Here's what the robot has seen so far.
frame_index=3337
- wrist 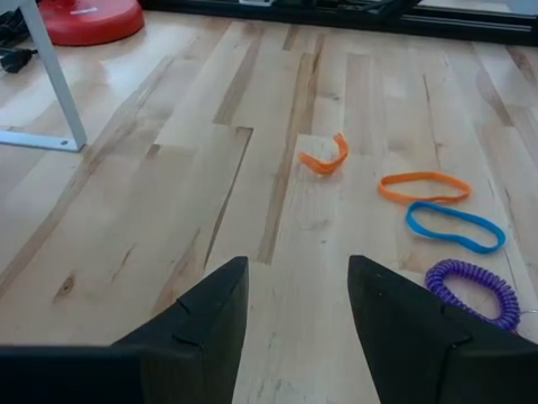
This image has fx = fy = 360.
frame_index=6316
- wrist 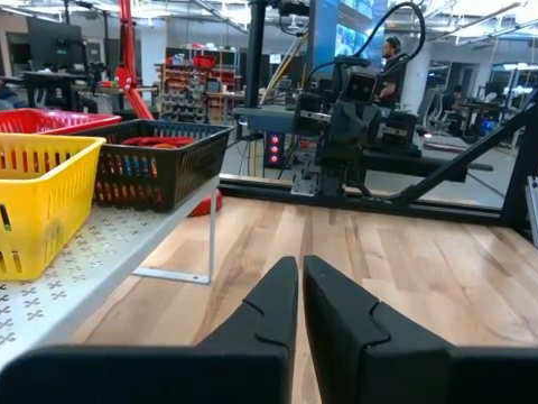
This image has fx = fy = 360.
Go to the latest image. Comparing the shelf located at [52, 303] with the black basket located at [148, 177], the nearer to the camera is the shelf.
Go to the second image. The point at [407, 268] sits 20.7 in from the camera.
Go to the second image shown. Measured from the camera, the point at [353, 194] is 31.1 in away.
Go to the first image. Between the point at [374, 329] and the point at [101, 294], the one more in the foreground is the point at [374, 329].
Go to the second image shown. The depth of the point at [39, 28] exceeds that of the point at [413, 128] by 112.6 in.
